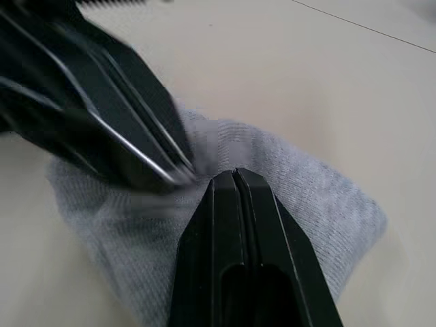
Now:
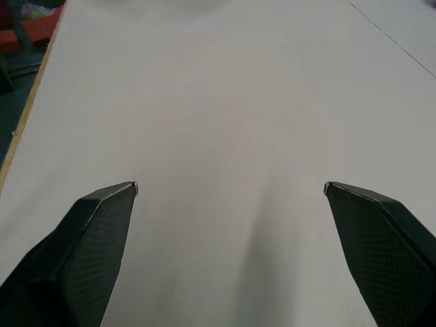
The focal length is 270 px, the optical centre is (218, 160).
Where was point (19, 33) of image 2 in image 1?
out of view
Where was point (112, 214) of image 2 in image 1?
on the gripper
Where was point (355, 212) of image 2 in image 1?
on the gripper
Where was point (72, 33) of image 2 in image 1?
out of view
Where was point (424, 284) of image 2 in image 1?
on the gripper
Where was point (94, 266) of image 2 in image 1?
on the gripper
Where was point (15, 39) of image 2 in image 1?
out of view
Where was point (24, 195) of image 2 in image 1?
out of view
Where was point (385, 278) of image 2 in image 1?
on the gripper
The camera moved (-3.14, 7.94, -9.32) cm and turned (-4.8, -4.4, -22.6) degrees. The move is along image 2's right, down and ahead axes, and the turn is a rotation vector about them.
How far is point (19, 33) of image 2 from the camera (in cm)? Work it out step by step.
Match in image 1: out of view, so can't triangulate
Estimated depth ≈ 92.7 cm
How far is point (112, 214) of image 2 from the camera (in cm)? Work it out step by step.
Match in image 1: it moves with the camera, so can't triangulate
Estimated depth ≈ 7.8 cm
